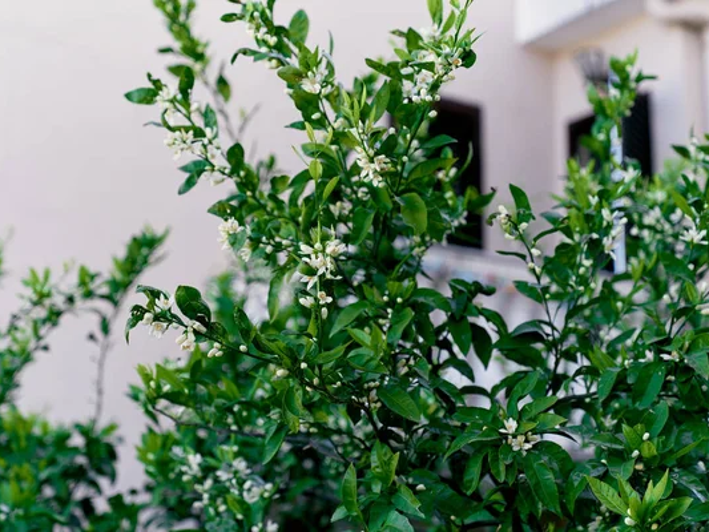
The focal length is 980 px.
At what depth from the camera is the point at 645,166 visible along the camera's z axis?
777cm

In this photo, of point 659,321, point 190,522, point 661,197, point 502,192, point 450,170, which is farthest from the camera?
point 502,192

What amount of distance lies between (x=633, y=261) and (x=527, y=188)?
19.2 ft

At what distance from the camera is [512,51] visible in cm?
817

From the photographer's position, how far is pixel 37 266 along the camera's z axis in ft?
17.0

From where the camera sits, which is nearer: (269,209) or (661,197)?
(269,209)

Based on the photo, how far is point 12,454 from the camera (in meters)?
2.80

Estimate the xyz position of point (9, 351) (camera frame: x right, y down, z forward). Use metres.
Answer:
(-1.01, 0.25, 2.87)

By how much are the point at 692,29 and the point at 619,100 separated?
227 inches

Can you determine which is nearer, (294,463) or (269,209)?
(269,209)

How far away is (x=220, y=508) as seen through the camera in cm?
205

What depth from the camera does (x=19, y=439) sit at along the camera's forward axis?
285 centimetres

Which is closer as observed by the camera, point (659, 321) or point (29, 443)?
point (659, 321)

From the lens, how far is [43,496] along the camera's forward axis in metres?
2.84

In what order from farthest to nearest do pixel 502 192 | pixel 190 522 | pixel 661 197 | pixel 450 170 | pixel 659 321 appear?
pixel 502 192 > pixel 190 522 > pixel 661 197 > pixel 450 170 > pixel 659 321

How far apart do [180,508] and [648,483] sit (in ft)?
4.90

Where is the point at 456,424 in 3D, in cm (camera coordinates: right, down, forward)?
(19, 29, 177)

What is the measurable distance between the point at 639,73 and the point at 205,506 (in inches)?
58.7

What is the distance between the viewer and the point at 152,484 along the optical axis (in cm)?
284

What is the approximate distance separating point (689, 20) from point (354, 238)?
267 inches

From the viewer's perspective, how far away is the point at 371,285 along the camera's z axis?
188cm

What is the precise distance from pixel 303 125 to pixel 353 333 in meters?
0.40

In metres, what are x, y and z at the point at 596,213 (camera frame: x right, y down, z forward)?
(0.47, -0.10, 1.90)
